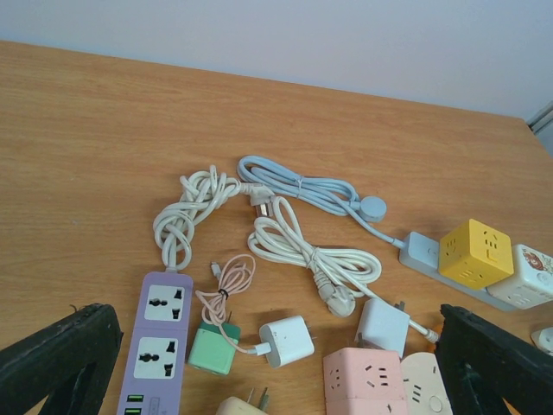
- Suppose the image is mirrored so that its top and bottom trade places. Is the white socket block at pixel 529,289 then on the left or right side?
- Right.
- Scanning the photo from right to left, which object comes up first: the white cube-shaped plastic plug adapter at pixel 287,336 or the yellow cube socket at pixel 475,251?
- The yellow cube socket.
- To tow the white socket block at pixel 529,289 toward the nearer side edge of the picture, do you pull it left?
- No.
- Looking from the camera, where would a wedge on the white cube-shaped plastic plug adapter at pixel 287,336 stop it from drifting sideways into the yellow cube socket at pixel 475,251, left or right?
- Right.
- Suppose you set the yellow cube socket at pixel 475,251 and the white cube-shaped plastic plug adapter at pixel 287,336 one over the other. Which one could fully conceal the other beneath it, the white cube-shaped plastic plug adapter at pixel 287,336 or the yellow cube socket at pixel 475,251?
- The yellow cube socket.
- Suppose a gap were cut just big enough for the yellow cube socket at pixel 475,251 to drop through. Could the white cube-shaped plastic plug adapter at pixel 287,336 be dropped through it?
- Yes.
